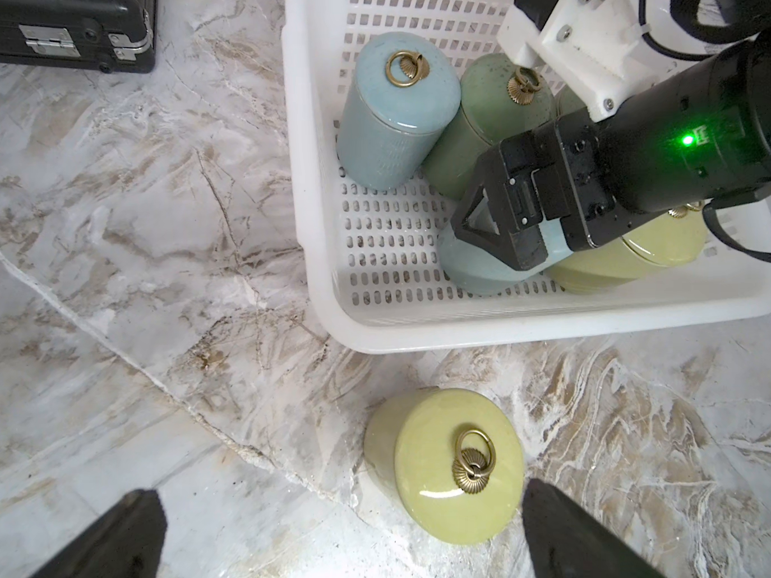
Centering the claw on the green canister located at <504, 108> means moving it 11.5 cm right and 7.5 cm up.
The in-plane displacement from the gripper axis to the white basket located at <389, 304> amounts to 3.8 cm right and 6.6 cm down.
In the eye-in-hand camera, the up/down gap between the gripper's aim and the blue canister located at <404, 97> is 8.2 cm up.
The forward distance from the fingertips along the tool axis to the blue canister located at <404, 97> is 21.9 cm.
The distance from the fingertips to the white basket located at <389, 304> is 22.8 cm.
